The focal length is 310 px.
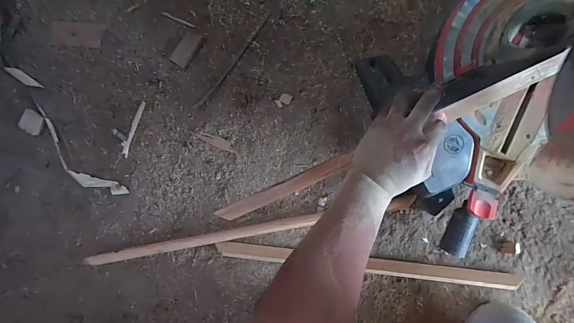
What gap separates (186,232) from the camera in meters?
0.574

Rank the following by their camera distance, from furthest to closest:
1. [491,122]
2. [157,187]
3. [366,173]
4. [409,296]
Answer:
1. [157,187]
2. [409,296]
3. [491,122]
4. [366,173]

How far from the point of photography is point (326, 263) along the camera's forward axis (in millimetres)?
293

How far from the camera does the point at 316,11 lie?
1.757ft

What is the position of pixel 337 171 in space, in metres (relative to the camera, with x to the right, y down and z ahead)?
(0.074, 0.015, 0.454)

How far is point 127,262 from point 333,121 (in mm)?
465

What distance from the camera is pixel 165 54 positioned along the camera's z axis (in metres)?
0.586

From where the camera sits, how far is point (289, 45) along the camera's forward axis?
55.1cm

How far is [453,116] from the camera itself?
17.26 inches

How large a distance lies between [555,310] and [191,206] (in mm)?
632

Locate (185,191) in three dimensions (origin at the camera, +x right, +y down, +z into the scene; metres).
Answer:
(-0.191, 0.057, 0.579)

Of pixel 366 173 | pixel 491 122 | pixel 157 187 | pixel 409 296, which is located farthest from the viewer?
pixel 157 187

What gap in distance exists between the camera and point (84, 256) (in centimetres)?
59.9

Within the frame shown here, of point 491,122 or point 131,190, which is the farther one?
point 131,190

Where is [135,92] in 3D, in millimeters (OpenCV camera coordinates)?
(-291, -133, 593)

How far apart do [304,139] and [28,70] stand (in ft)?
1.880

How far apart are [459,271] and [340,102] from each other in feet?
1.113

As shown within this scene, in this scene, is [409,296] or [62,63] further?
[62,63]

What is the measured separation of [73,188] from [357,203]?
0.568 meters

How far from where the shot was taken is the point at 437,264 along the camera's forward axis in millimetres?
516

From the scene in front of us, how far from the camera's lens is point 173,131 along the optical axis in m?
0.585

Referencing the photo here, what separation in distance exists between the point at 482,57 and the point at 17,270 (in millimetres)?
917

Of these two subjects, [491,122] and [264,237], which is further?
[264,237]
